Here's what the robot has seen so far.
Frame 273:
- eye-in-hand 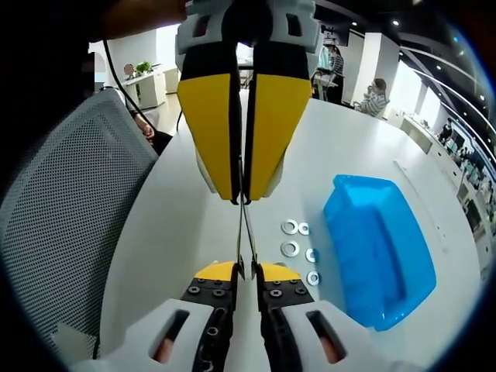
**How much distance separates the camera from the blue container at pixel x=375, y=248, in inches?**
It's about 6.0 inches away.

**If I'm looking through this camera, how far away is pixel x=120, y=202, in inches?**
Close to 7.2 inches.

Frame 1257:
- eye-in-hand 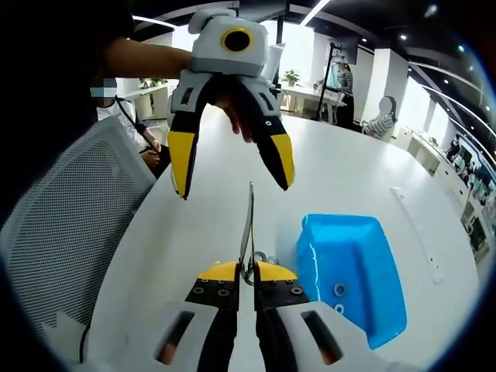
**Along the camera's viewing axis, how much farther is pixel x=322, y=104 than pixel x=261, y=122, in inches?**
By about 68.4 inches.

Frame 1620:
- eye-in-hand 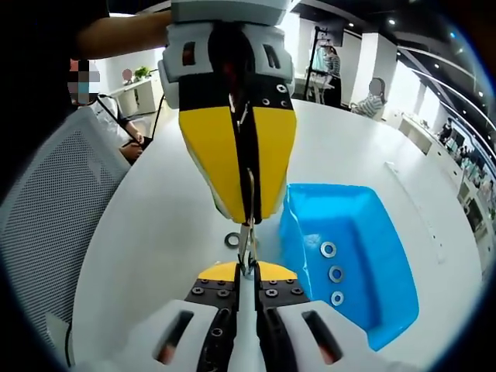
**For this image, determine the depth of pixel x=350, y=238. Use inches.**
Depth: 6.6 inches.

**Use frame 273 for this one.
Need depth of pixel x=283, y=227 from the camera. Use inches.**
Close to 6.9 inches.

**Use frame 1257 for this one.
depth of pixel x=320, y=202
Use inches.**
I'd estimate 10.7 inches.

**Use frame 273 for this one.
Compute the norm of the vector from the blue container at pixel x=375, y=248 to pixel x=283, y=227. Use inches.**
About 5.2 inches.

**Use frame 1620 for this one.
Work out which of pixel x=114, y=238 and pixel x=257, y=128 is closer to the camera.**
Pixel x=257, y=128 is in front.

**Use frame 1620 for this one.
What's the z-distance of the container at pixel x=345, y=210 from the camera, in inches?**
Looks like 7.0 inches.

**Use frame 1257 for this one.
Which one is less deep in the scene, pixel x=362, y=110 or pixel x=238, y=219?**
Pixel x=238, y=219 is in front.

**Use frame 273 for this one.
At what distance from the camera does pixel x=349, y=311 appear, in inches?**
4.0 inches or so.

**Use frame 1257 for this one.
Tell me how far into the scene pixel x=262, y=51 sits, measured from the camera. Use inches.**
4.7 inches, roughly.

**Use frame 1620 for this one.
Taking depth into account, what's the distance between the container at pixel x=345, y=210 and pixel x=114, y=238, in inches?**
About 11.6 inches, straight-line.

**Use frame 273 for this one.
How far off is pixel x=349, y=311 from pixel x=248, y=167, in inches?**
Roughly 6.5 inches.

